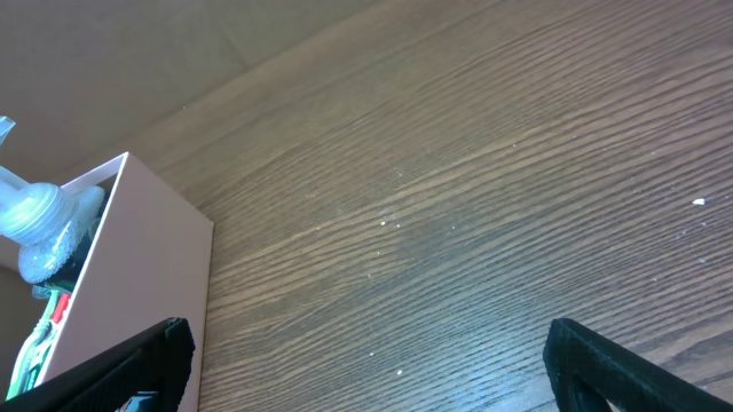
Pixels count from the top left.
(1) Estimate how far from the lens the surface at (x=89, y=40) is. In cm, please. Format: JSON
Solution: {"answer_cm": 51.7}
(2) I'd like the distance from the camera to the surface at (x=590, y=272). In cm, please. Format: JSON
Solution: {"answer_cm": 20.6}
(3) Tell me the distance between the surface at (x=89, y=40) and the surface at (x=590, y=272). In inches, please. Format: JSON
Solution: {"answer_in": 25.8}
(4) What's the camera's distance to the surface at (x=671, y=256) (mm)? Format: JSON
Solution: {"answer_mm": 195}
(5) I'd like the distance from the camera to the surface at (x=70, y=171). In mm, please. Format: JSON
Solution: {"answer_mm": 615}
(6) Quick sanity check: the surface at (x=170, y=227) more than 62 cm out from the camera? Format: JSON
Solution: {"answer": false}
